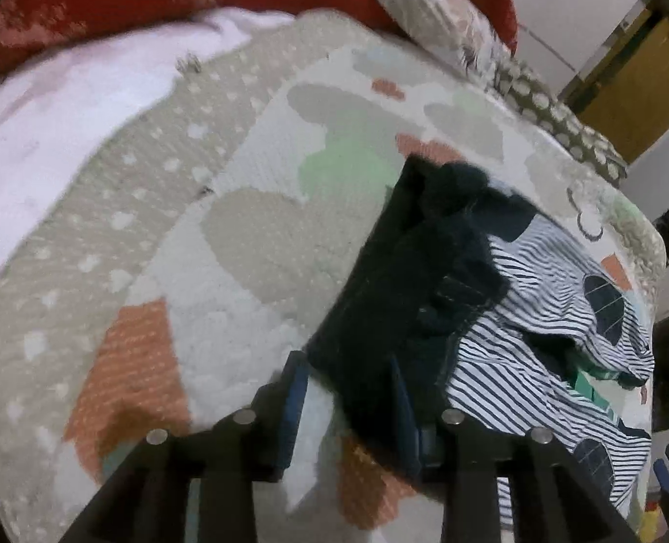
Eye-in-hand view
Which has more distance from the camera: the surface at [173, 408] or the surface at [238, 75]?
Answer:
The surface at [238, 75] sits farther back.
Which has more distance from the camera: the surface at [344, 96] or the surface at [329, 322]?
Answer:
The surface at [344, 96] sits farther back.
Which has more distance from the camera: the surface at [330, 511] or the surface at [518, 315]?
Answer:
The surface at [518, 315] sits farther back.
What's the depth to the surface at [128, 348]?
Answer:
4.6 in or so.
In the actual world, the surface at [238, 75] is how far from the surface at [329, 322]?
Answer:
Best guess: 10.2 in.
